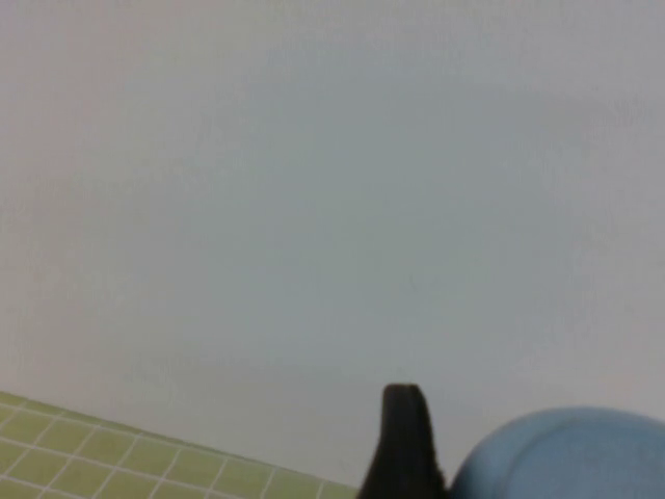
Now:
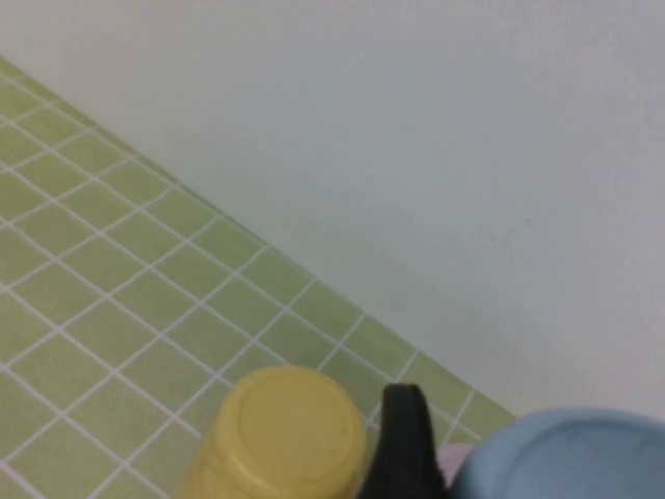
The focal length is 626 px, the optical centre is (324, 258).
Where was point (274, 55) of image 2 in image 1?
[200, 302]
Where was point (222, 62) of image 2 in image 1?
[164, 318]
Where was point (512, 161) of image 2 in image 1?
[390, 320]
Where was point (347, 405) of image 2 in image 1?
out of view
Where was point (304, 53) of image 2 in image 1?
[221, 295]
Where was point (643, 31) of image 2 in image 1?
[425, 220]
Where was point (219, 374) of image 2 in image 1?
out of view
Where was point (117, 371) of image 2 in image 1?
out of view
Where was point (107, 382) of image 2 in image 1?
out of view
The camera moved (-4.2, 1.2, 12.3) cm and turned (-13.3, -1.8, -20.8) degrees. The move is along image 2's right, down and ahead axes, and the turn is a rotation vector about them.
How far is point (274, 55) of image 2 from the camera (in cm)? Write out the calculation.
In image 1: (200, 302)
Lens distortion: small
Without the rotation = (200, 302) rotated by (13.3, 1.8, 20.8) degrees = (237, 115)
Parallax in y = 115 - 55 = 60 px
Pixels from centre = 115 - 258 = -143 px
Depth = (focal length · move down - pixels from centre · move ahead) / parallax = (626 · 1.2 - (-143) · 12.3) / 60 = (751.2 - (-1758.9)) / 60 = 2510.1 / 60 = 41.8 cm
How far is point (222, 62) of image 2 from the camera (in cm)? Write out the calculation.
In image 1: (164, 318)
Lens distortion: small
Without the rotation = (164, 318) rotated by (13.3, 1.8, 20.8) degrees = (198, 117)
Parallax in y = 117 - 62 = 55 px
Pixels from centre = 117 - 258 = -141 px
Depth = (focal length · move down - pixels from centre · move ahead) / parallax = (626 · 1.2 - (-141) · 12.3) / 55 = (751.2 - (-1734.3)) / 55 = 2485.5 / 55 = 45.2 cm
